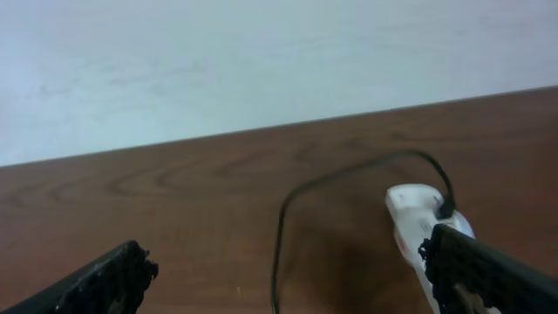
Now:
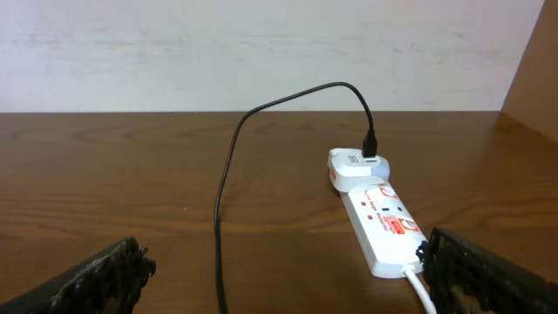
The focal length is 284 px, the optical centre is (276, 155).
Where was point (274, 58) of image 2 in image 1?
[306, 66]
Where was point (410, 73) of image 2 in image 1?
[476, 55]
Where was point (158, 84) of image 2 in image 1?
[181, 113]
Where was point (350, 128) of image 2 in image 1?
[406, 138]
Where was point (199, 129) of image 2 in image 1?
[234, 162]
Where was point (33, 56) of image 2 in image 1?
[52, 106]
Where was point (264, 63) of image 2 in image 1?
[295, 73]
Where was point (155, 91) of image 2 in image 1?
[180, 120]
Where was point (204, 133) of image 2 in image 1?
[240, 166]
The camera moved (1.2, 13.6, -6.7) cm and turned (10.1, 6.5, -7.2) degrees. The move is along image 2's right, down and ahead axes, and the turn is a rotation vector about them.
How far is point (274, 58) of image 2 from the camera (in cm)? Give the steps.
In image 1: (306, 66)
Lens distortion: small
With the camera's turn undone = (306, 66) rotated by (-10.1, -6.5, 7.2) degrees = (281, 121)
Shift in y = 121 - 58 = 63 px
Pixels from centre = 121 - 155 = -34 px
Depth = (focal length * move down - pixels from centre * move ahead) / shift = (284 * 13.6 - (-34) * (-6.7)) / 63 = (3862.4 - 227.8) / 63 = 3634.6 / 63 = 57.7 cm
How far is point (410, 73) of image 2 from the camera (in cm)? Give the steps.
In image 1: (476, 55)
Lens distortion: small
With the camera's turn undone = (476, 55) rotated by (-10.1, -6.5, 7.2) degrees = (432, 134)
Shift in y = 134 - 73 = 61 px
Pixels from centre = 134 - 155 = -21 px
Depth = (focal length * move down - pixels from centre * move ahead) / shift = (284 * 13.6 - (-21) * (-6.7)) / 61 = (3862.4 - 140.7) / 61 = 3721.7 / 61 = 61.0 cm
